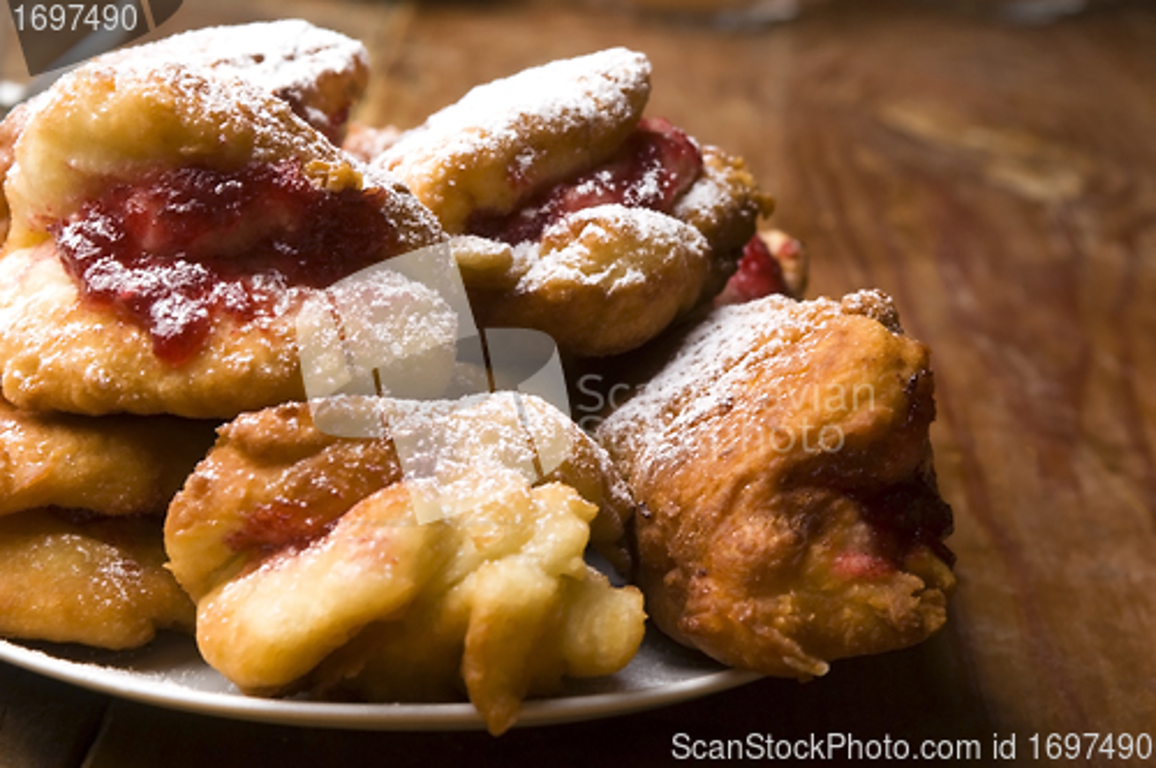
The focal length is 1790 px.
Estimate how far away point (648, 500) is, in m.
0.337
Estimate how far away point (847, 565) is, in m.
0.315
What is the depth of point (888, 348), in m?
0.327
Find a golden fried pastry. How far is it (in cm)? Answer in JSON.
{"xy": [394, 565], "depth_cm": 29.2}
